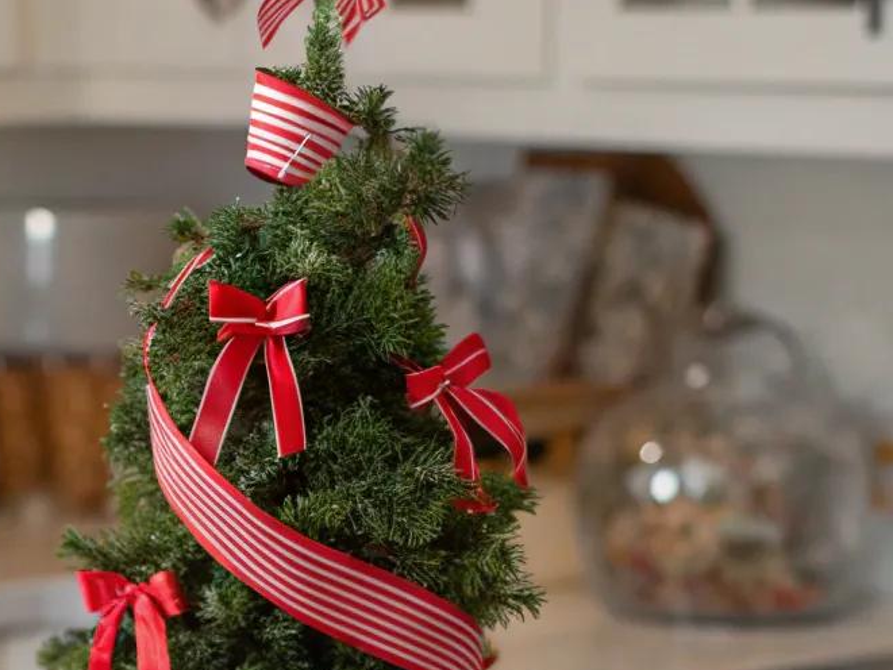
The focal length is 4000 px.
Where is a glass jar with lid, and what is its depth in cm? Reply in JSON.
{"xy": [727, 482], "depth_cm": 320.8}
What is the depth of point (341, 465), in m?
1.705
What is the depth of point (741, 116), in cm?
308.0
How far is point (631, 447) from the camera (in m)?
3.238
